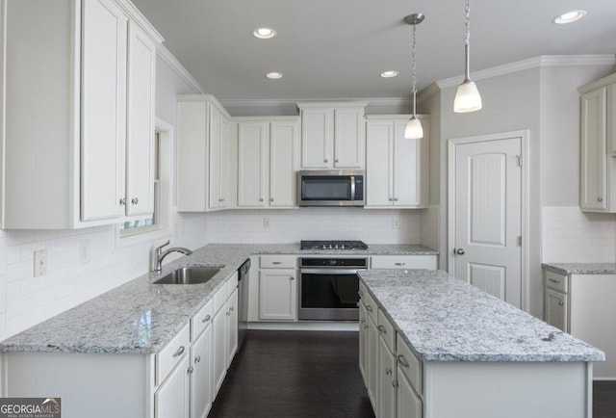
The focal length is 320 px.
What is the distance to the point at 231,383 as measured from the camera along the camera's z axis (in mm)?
2586

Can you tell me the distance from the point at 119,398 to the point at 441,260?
3131 millimetres

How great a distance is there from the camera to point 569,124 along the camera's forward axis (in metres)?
2.94

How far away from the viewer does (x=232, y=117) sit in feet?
13.0

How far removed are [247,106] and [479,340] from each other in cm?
377

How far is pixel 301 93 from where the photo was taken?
3879mm

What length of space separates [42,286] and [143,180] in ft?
2.27

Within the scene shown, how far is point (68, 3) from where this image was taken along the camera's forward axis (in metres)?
1.29

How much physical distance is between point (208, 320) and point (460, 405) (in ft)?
4.78

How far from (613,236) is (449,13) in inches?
98.9

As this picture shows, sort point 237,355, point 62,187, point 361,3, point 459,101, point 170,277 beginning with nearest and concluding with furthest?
point 62,187
point 459,101
point 361,3
point 170,277
point 237,355

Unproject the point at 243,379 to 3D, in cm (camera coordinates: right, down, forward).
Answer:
(-52, 140, 264)

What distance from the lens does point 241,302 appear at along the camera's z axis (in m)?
3.11

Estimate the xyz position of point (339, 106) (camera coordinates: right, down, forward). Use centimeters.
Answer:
(37, -120, 378)

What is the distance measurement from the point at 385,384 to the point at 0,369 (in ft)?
5.68

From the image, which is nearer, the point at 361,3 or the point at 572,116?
the point at 361,3

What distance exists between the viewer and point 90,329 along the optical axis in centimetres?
141

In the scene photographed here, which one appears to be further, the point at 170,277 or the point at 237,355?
the point at 237,355

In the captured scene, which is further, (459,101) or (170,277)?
(170,277)

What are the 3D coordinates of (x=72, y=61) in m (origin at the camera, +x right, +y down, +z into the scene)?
(-0.95, -0.59, 1.29)

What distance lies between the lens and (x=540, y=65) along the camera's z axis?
294cm

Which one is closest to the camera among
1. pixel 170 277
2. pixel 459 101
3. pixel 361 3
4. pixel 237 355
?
pixel 459 101

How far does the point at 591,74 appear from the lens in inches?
115
